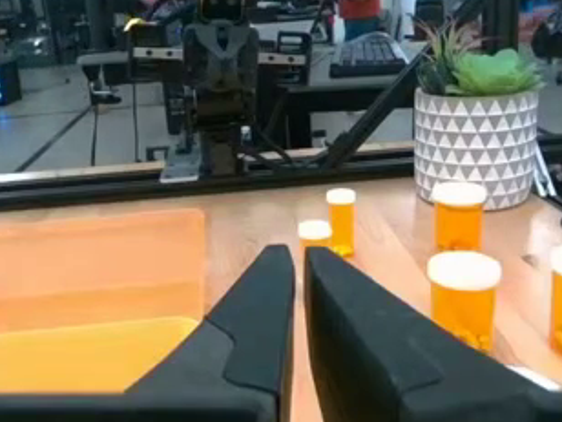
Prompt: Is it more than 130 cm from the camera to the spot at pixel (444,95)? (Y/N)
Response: N

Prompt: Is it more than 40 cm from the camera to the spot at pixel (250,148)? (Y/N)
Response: Y

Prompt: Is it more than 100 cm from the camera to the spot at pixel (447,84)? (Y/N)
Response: N

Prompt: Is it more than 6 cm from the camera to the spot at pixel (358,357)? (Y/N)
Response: Y

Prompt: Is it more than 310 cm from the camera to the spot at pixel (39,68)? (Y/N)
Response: Y

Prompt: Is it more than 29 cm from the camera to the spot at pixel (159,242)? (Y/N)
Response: Y

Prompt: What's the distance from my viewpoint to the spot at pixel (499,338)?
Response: 43.0 cm

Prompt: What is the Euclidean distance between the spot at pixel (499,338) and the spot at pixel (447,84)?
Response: 30.8 cm

